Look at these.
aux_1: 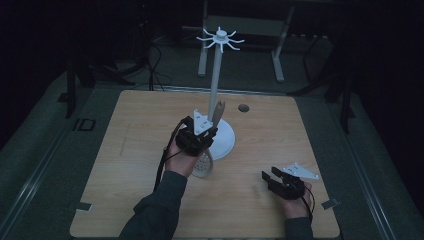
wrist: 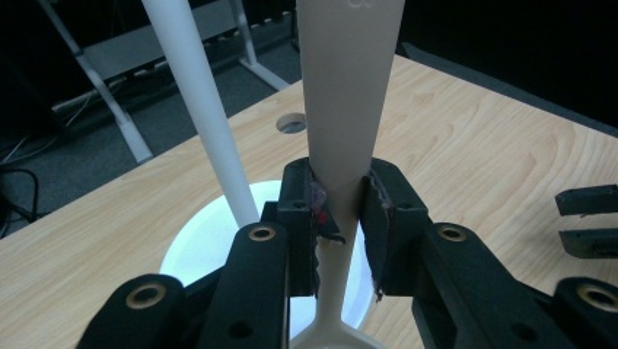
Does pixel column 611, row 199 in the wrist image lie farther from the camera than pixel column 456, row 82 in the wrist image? No
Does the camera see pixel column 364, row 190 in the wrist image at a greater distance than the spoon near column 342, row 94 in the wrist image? Yes
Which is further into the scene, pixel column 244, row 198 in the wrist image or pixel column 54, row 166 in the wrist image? Pixel column 54, row 166 in the wrist image
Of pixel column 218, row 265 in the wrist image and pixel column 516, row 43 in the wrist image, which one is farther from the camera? Pixel column 516, row 43 in the wrist image
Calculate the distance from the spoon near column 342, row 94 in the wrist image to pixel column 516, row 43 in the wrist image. 1.601m
